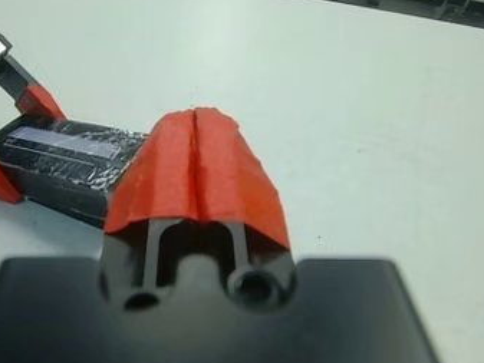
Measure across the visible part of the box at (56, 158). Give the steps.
Actual span ≈ 5.6 cm
Opposite edges: (38, 203), (72, 120)
Span in the image = √((72 - 38)² + (203 - 120)²) = 90 px
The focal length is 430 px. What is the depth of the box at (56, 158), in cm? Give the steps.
Depth = focal length · actual span / span in the image = 430 · 5.6 / 90 = 26.8 cm
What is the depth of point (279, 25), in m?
0.541
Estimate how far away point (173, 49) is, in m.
0.467
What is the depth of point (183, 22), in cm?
53.5
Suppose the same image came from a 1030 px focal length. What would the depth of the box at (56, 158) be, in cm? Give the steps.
Depth = focal length · actual span / span in the image = 1030 · 5.6 / 90 = 64.1 cm
